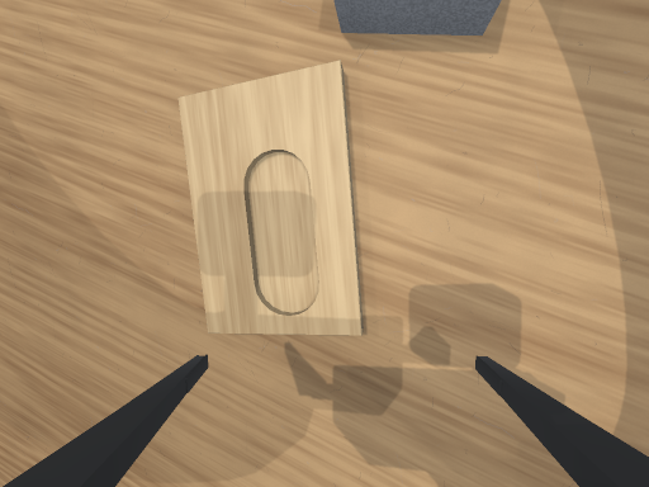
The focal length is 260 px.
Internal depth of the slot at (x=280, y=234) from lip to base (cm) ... 0.5 cm
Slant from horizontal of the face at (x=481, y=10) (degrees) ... 90 degrees
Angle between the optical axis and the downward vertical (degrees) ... 14 degrees
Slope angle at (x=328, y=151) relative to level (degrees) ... 0 degrees
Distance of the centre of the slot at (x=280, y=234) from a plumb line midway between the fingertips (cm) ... 6.4 cm
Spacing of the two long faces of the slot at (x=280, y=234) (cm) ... 4.1 cm
